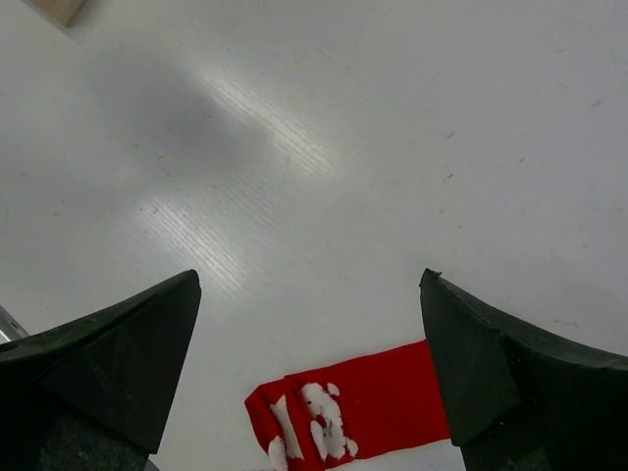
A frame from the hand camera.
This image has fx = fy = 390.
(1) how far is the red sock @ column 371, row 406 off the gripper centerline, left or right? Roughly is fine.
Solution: right: 5 cm
